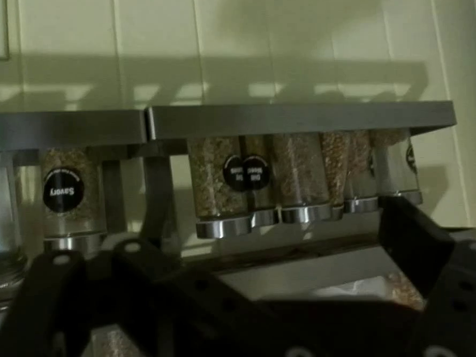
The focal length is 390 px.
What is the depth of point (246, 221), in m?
0.310
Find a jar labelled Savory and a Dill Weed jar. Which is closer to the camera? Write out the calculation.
Jar labelled Savory: at (72, 179), depth ≈ 27.4 cm
Dill Weed jar: at (217, 171), depth ≈ 31.0 cm
Compare the depths: 27.4 < 31.0
Answer: jar labelled Savory
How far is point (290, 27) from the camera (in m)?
0.443
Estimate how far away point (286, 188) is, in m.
0.347
